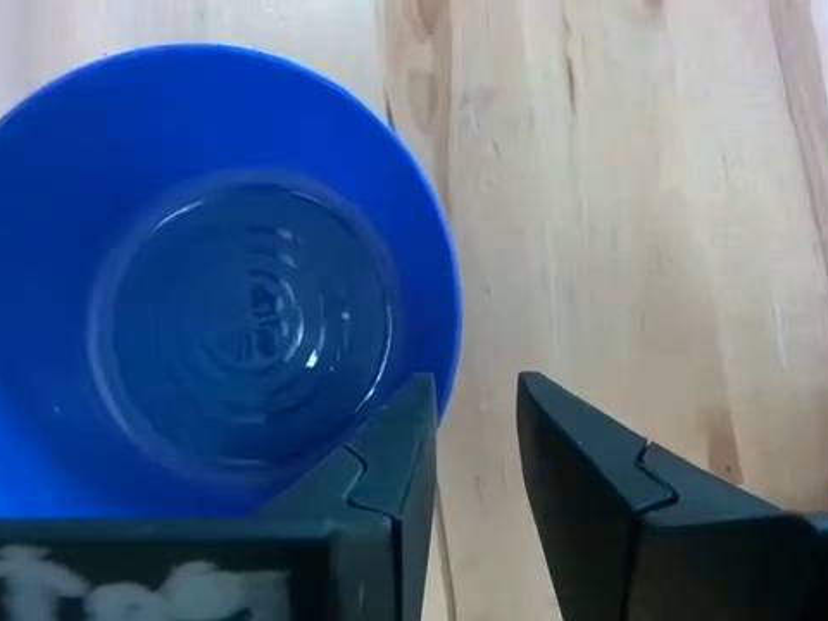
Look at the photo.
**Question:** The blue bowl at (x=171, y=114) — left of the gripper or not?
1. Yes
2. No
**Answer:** 1

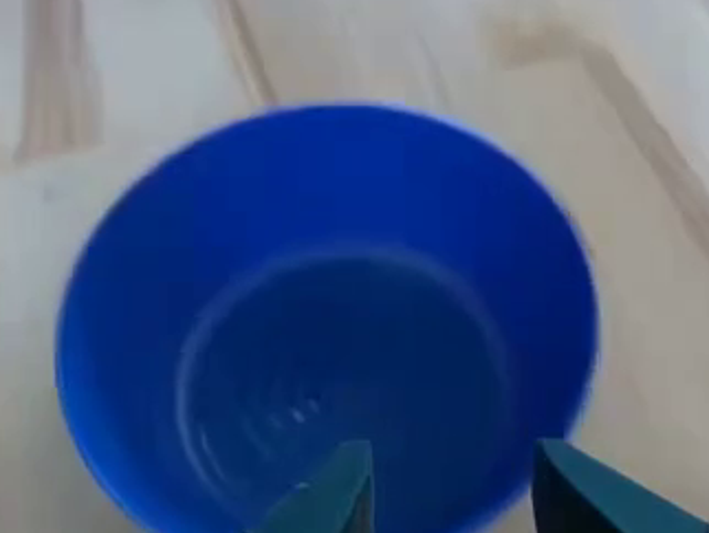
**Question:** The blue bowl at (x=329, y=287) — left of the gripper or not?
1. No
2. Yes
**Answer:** 2

